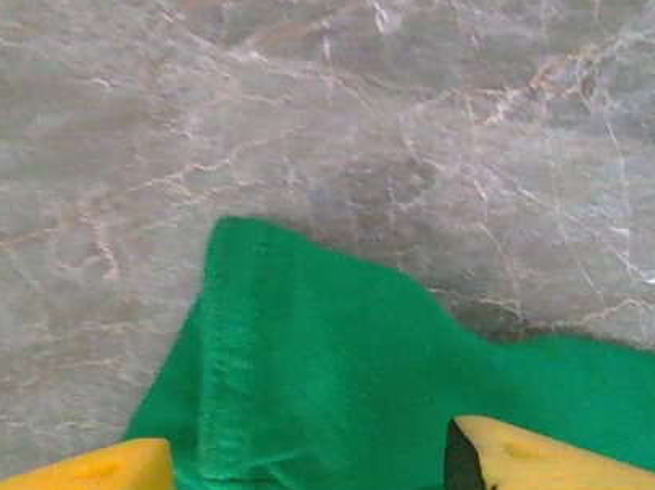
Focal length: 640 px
**Question:** Ignoring left-right and up-down, how far ahead of the fingers along the approach axis is the green fabric at (308, 392), in m? Roughly is fine. Reply in plain English.
**Answer:** Around 0.04 metres forward.

